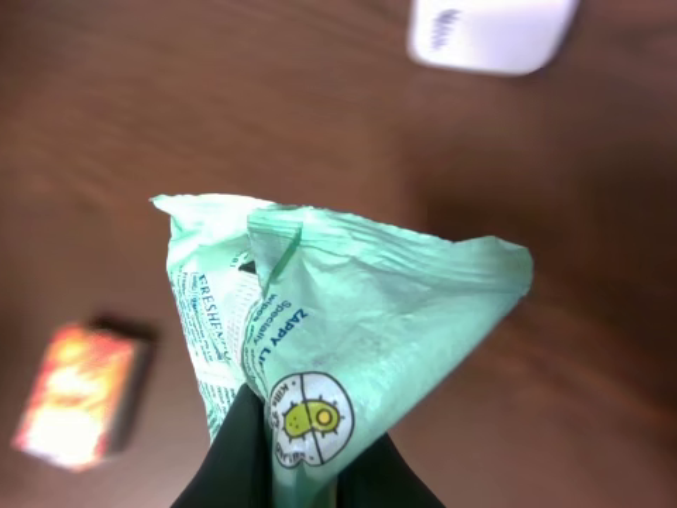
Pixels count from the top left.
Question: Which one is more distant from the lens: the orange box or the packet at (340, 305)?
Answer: The orange box is the farther one.

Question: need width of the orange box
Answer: Around 6.1 cm, I'd say.

